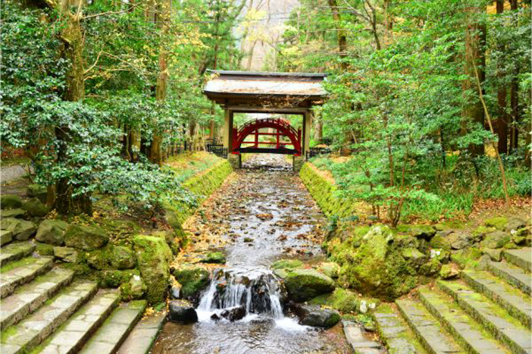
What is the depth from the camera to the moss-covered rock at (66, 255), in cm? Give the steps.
Edge pixels: (53, 250), (77, 255)
Actual span across the line of sight ≈ 39.7 cm
Apparent span = sqrt((77 - 53)^2 + (255 - 250)^2) = 25 px
Focal length ≈ 370 px
Distance = focal length * actual span / apparent span = 370 * 39.7 / 25 = 587.6 cm
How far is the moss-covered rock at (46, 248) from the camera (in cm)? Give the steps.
Edge pixels: (35, 249), (53, 249)
Actual span across the line of sight ≈ 27.9 cm
Apparent span = 53 - 35 = 18 px
Distance = focal length * actual span / apparent span = 370 * 27.9 / 18 = 573.5 cm
